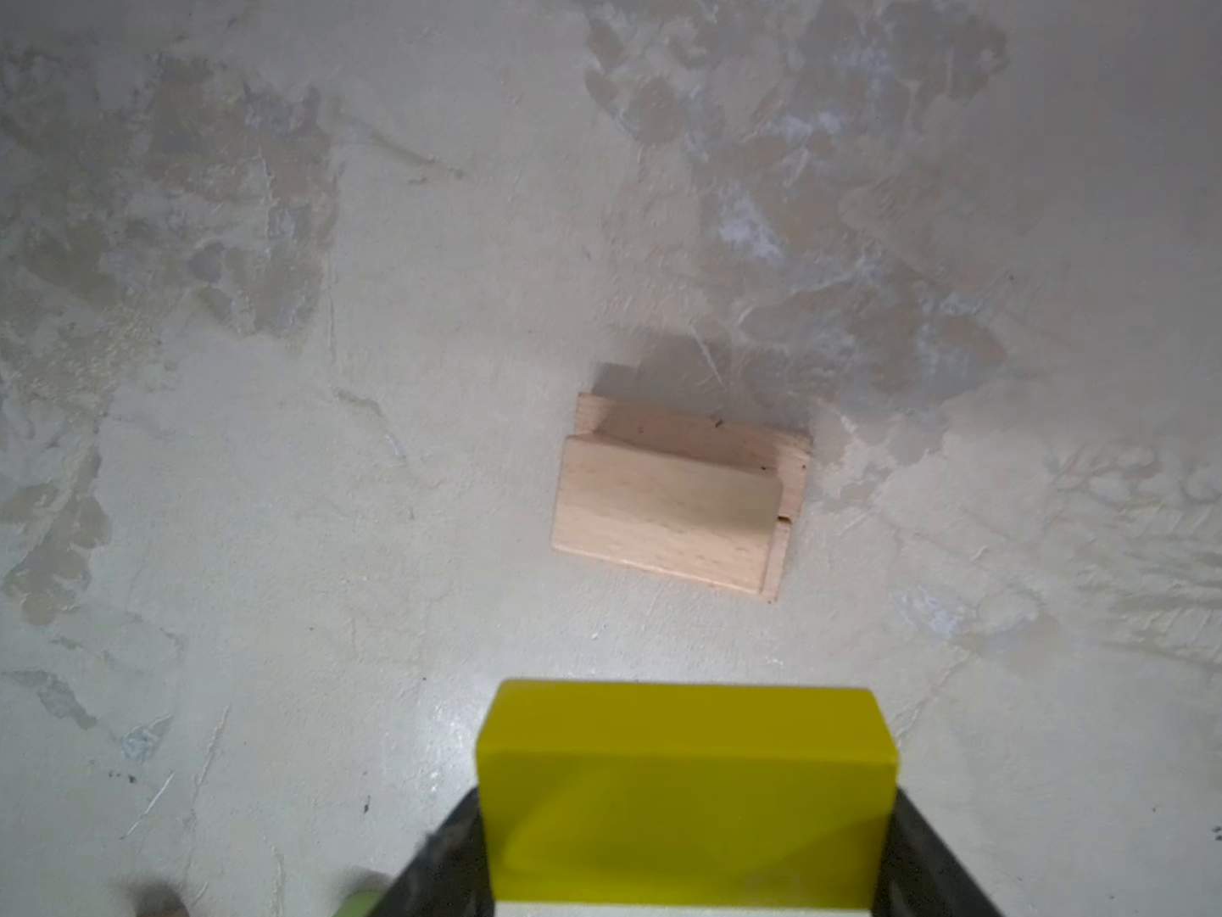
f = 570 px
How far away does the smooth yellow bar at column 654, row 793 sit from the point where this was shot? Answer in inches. Around 3.2 inches.
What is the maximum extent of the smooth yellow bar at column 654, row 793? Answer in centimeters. 6.0 centimeters end to end.
